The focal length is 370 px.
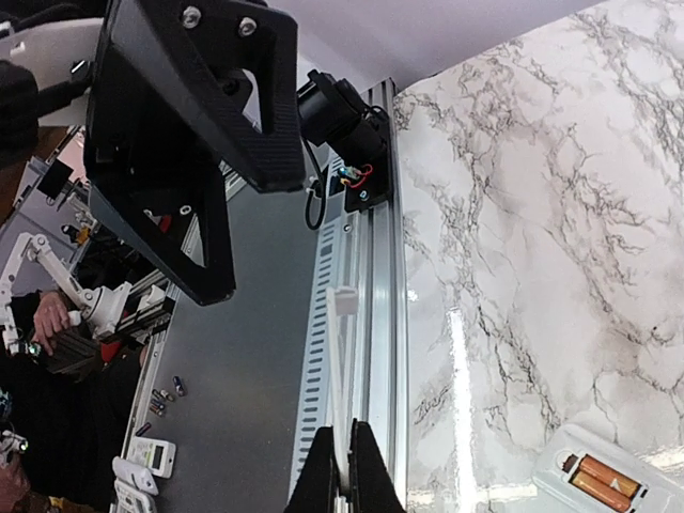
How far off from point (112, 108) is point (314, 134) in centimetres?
34.6

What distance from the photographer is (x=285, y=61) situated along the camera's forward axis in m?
0.110

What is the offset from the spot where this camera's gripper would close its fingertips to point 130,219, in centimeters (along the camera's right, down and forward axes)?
(-8.1, -6.5, 3.5)

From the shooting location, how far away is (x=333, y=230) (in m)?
0.483

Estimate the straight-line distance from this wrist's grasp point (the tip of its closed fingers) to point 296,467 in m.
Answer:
0.279

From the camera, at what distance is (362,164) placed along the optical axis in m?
0.494

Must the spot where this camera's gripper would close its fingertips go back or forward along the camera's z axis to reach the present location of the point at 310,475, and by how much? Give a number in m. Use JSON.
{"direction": "back", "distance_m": 0.025}

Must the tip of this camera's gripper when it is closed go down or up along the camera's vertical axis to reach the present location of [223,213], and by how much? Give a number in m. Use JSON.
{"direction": "up", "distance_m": 0.069}

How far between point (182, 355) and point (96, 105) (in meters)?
0.540

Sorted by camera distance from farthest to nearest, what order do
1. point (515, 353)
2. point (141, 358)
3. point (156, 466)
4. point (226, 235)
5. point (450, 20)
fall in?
point (141, 358) → point (450, 20) → point (156, 466) → point (515, 353) → point (226, 235)

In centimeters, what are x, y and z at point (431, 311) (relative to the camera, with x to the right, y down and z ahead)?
(9.0, 5.3, 32.9)

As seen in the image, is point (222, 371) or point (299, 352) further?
point (222, 371)

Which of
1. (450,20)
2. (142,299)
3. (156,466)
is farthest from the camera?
(142,299)

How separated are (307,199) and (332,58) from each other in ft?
0.953

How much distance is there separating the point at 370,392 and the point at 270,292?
0.751 ft

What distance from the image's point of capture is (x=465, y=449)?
0.240 m

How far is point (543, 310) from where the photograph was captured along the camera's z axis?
0.850 ft

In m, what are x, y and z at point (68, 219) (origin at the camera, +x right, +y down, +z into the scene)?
(-2.399, -0.310, 2.739)

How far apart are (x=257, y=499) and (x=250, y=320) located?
24.3 cm

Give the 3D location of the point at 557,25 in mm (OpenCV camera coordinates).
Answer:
(342, -350, 416)

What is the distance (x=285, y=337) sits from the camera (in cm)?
43.3

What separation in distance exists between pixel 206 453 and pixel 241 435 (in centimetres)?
7.0

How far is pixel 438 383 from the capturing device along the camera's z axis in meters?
0.286

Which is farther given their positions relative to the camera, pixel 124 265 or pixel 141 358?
pixel 124 265

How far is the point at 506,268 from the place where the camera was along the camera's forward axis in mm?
301

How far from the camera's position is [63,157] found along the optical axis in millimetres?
2840

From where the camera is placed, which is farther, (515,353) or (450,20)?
(450,20)
